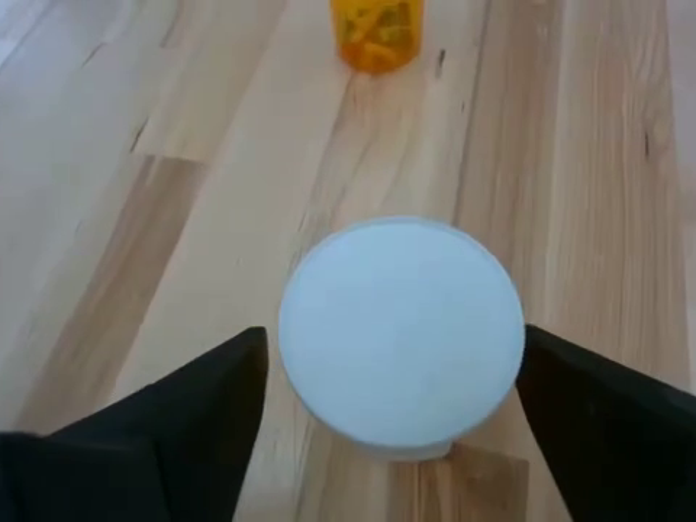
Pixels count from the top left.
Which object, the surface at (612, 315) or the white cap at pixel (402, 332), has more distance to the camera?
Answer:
the surface at (612, 315)
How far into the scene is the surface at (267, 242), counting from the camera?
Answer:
172 millimetres
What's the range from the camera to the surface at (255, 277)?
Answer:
166 millimetres
